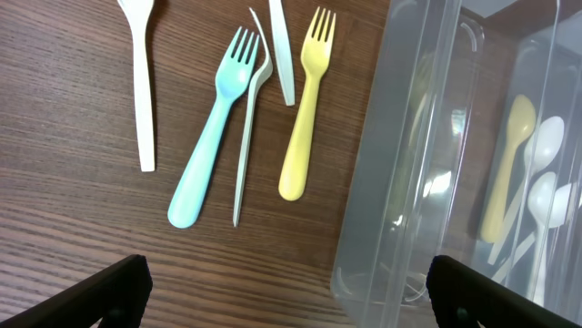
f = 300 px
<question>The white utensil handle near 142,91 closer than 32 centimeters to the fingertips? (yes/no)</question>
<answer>yes</answer>
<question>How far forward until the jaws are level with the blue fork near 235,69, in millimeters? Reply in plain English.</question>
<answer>The remaining forward travel before the fingers are even with the blue fork near 235,69 is 169 millimeters.</answer>
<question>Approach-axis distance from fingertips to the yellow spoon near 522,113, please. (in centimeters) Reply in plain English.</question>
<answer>Measured along the approach axis, the fingertips are short of the yellow spoon near 522,113 by 23.6 centimeters.</answer>
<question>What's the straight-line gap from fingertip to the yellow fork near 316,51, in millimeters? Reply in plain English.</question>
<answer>The straight-line distance between the gripper tips and the yellow fork near 316,51 is 202 millimeters.</answer>
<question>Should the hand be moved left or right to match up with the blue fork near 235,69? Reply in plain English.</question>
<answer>Relative to my fingers, the blue fork near 235,69 is on my left.</answer>
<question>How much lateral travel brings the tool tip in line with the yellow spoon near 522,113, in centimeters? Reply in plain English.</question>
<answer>The left/right gap between the gripper fingers and the yellow spoon near 522,113 measures 24.9 centimeters right.</answer>
